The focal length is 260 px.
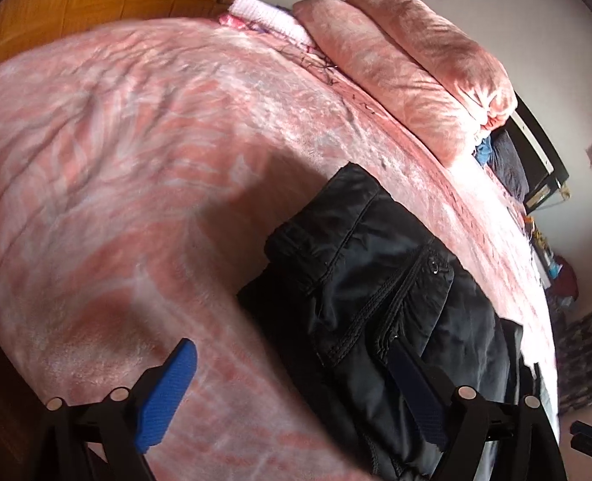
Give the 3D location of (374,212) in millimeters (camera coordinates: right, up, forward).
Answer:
(59, 22, 192)

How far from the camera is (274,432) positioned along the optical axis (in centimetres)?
10.6

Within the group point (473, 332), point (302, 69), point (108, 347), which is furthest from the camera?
point (302, 69)

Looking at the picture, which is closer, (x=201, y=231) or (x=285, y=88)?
(x=201, y=231)

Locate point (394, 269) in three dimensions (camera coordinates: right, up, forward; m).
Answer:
(0.069, -0.019, 0.175)

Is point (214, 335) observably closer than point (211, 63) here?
Yes

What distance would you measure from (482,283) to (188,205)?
0.428 meters

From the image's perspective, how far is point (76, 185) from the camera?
129mm

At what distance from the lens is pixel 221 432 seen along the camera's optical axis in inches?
3.77

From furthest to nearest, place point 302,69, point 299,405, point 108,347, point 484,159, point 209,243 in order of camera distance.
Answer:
point 484,159
point 302,69
point 209,243
point 299,405
point 108,347

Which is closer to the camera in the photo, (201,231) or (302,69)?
(201,231)

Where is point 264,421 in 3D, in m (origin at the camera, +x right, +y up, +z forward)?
(-0.016, -0.091, 0.109)

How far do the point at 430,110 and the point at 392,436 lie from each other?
2.117 ft

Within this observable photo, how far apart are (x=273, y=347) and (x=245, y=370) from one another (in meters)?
0.022

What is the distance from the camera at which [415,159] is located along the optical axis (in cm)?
44.5

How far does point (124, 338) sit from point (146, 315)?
0.059 feet

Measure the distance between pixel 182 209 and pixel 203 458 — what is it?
14.6 cm

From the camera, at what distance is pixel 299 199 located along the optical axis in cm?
22.0

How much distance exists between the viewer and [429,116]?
51.8 cm

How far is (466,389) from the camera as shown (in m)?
0.062

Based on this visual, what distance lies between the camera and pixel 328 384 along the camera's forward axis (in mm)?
123

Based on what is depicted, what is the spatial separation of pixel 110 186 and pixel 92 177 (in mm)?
18

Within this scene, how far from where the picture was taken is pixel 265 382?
124mm
